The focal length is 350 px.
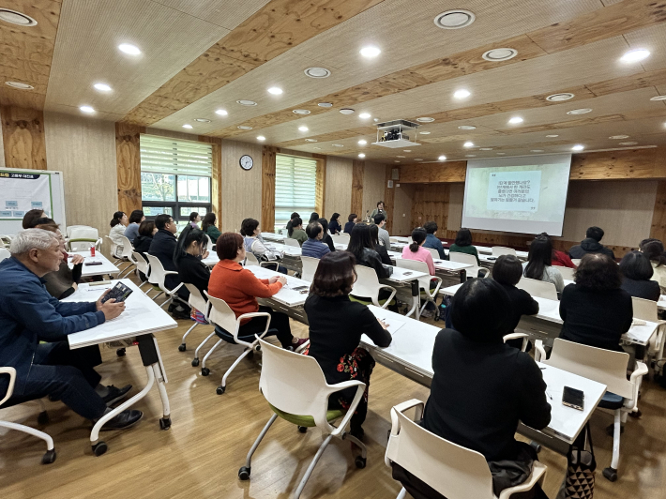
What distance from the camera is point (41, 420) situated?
90.7 inches

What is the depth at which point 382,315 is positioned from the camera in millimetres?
2402

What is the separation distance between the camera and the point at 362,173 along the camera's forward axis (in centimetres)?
1129

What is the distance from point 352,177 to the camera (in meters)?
11.1

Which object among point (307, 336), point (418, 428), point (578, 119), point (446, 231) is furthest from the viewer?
point (446, 231)

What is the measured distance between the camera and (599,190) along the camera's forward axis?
8805mm

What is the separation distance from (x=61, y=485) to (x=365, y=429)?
5.64ft

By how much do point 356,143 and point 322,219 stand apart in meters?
2.39

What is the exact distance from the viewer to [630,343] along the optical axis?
2.34 m

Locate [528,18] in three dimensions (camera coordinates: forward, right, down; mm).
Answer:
(2375, 1331, -1573)

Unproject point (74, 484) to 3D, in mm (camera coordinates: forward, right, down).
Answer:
(1824, -1351, 1228)

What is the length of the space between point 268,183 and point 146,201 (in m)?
2.87

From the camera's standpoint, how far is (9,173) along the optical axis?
5.50 metres

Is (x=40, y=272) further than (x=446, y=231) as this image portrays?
No

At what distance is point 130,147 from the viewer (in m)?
6.91

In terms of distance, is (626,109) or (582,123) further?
(582,123)

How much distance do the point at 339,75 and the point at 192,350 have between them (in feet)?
10.4

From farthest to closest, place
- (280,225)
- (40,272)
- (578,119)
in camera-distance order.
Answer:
(280,225), (578,119), (40,272)

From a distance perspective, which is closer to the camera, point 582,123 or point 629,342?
point 629,342

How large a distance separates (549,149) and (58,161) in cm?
989

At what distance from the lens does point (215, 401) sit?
2602 millimetres

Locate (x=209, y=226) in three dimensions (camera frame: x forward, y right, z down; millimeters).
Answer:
(5891, -2082, -388)

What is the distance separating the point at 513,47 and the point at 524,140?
4647mm
